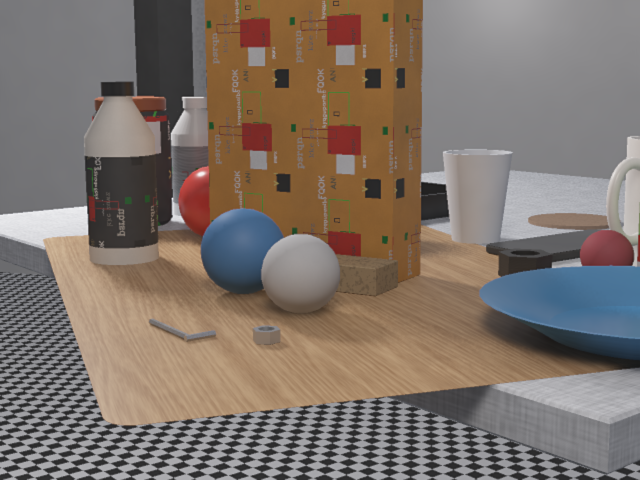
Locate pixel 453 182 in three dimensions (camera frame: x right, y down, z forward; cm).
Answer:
(13.3, -5.7, 100.2)

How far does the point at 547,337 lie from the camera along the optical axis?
25.71 inches

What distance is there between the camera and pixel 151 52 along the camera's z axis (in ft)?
7.878

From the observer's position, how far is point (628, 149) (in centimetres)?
87.7

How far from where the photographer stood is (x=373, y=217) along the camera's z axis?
2.668 feet

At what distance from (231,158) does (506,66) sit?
2647 mm

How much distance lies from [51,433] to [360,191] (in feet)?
5.594

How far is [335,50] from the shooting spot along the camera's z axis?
31.88 inches

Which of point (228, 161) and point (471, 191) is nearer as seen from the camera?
point (228, 161)

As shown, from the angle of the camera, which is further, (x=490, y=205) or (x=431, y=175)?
(x=431, y=175)

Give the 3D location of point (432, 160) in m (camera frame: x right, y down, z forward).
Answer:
(0.394, -0.279, 3.516)

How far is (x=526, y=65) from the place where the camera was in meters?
3.359

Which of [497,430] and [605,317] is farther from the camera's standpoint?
[605,317]

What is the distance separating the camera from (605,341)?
578mm

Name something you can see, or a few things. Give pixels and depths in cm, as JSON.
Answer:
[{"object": "nut", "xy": [523, 261], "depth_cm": 82.3}]

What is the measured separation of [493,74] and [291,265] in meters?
2.832

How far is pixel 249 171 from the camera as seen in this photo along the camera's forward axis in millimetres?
874
